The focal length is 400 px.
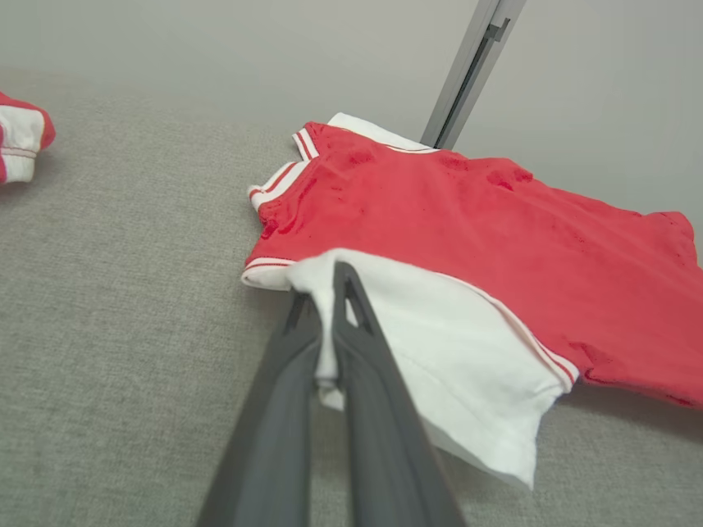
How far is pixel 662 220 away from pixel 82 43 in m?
0.833

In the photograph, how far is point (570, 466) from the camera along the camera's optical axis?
0.189m

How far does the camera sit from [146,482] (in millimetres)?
138

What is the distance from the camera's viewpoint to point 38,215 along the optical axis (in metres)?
0.206

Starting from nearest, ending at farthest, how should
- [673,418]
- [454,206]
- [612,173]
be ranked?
[673,418] → [454,206] → [612,173]

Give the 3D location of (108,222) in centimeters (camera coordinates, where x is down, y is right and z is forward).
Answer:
(-2.3, -13.5, 21.6)

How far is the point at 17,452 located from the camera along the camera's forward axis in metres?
0.132

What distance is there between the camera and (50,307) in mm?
170

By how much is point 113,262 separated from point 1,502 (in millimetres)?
108

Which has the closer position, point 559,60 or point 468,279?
point 468,279

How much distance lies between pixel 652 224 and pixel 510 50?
393mm

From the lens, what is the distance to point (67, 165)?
0.803ft

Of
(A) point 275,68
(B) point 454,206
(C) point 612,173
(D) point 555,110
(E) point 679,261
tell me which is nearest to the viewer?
(B) point 454,206

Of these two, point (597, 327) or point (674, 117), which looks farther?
point (674, 117)

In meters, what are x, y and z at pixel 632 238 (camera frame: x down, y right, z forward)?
(-0.023, 0.248, 0.358)

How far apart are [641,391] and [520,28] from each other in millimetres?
605

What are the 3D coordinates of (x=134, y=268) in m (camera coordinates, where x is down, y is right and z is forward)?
(0.002, -0.109, 0.198)

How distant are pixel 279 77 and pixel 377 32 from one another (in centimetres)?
17.4

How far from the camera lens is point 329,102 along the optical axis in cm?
68.0

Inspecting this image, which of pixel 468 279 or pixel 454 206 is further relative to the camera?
pixel 454 206

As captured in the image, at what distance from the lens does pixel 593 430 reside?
0.207m

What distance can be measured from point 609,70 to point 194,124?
679 mm

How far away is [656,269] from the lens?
12.75 inches
